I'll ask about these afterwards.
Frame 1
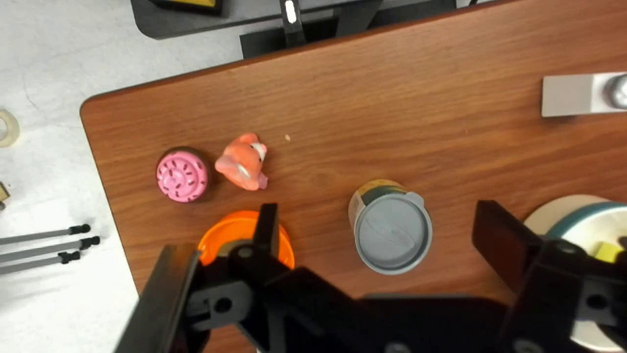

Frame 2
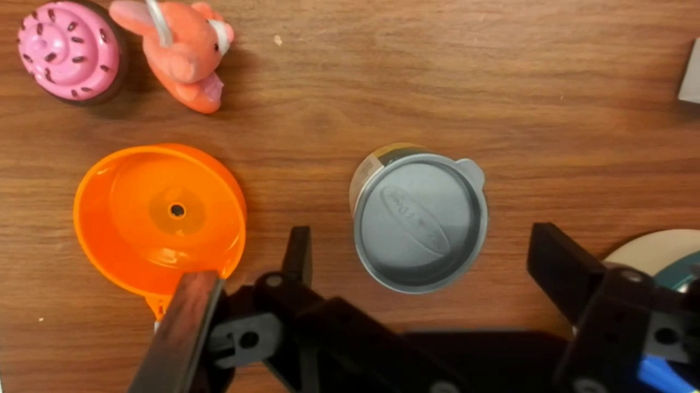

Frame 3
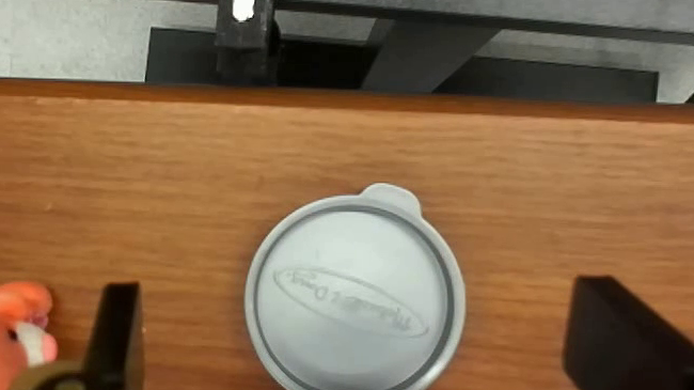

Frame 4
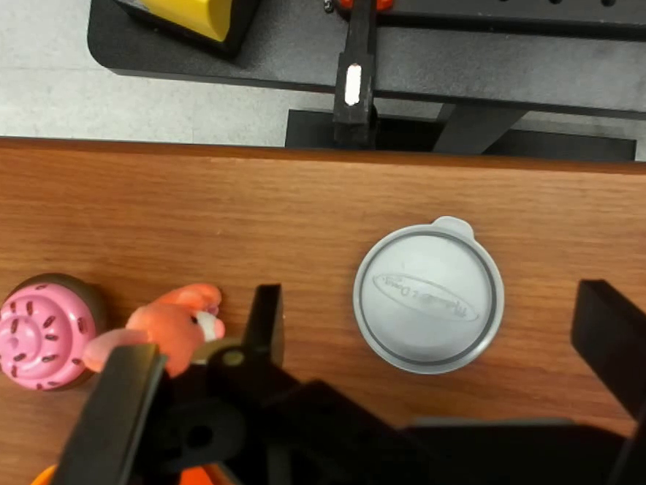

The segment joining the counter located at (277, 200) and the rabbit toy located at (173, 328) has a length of eighty-five millimetres.
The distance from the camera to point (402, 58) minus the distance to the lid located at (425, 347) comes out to fifty millimetres.
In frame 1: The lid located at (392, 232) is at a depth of three hundred seven millimetres.
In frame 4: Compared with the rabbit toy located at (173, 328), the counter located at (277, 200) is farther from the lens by fifty-seven millimetres.
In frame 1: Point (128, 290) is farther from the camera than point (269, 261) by one thousand one hundred forty-one millimetres.
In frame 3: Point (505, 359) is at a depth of two hundred fifty-nine millimetres.
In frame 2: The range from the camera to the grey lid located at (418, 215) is one hundred ninety-nine millimetres.
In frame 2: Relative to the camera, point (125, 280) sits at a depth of two hundred twenty-seven millimetres.
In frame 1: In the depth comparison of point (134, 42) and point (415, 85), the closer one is point (415, 85).
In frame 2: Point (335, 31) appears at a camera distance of two hundred thirty-two millimetres.
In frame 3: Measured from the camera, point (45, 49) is one thousand eight millimetres away.
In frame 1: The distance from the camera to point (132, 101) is three hundred forty-five millimetres.
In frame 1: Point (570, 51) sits three hundred twenty-nine millimetres from the camera.
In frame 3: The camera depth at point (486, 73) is nine hundred forty-six millimetres.
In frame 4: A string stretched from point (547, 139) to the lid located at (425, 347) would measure seven hundred fifty-one millimetres.
